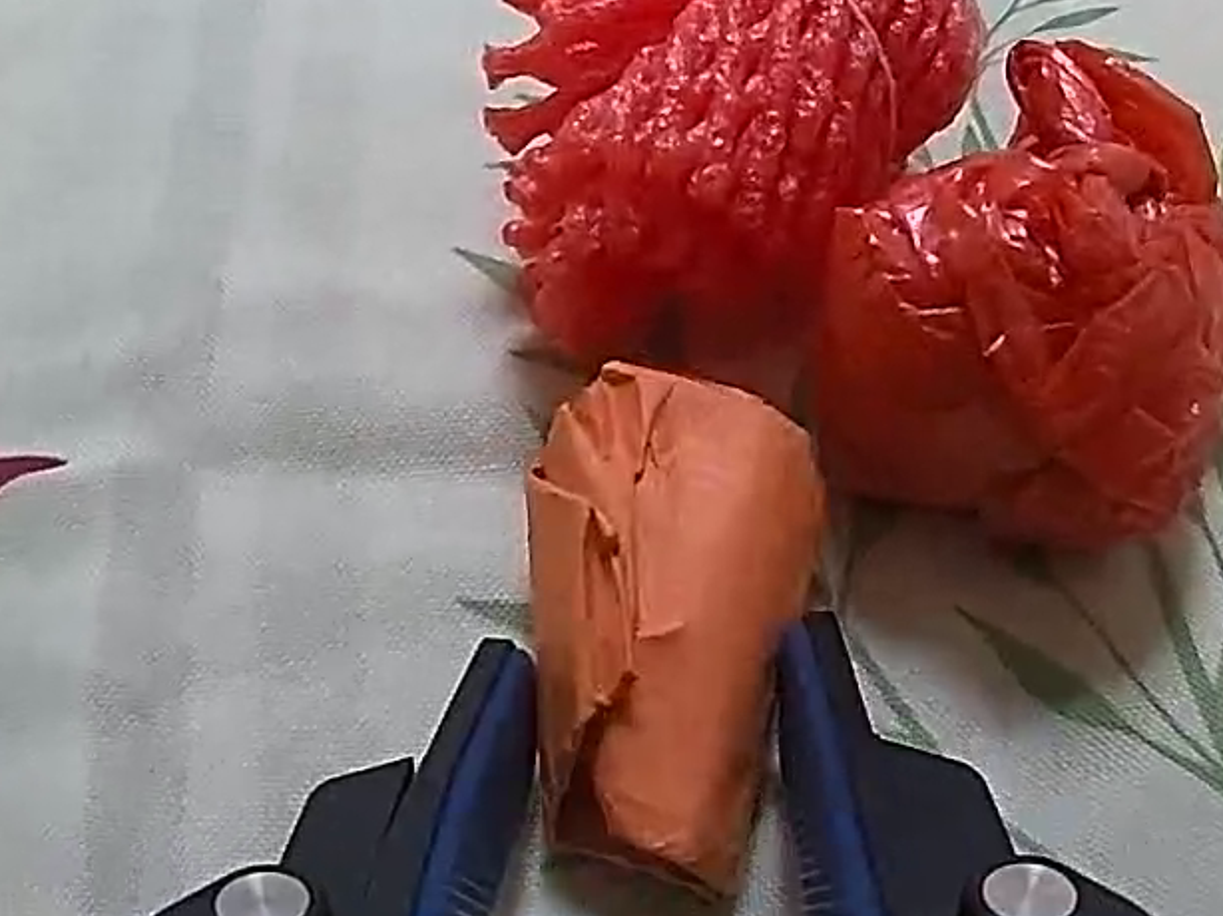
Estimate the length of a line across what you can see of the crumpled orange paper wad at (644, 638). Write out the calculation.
Physical span ≈ 5.2 cm
Edges: (590, 858), (708, 380)
Span in pixels = √((708 − 590)² + (858 − 380)²) = 492 px
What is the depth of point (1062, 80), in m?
0.148
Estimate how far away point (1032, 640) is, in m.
0.138
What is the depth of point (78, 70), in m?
0.214
